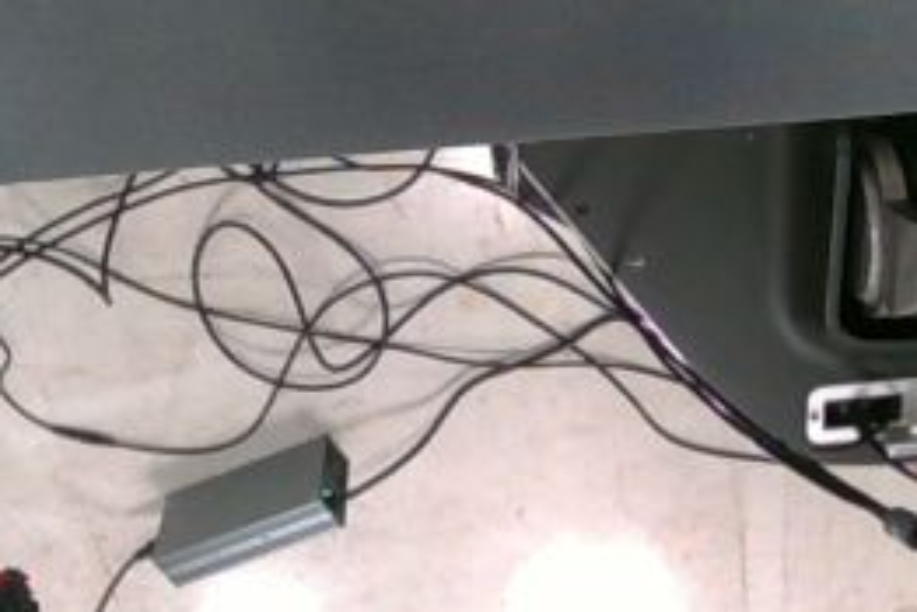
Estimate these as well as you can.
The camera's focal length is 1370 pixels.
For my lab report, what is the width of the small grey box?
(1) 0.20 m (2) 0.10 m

(2) 0.10 m

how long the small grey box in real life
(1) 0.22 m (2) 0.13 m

(1) 0.22 m

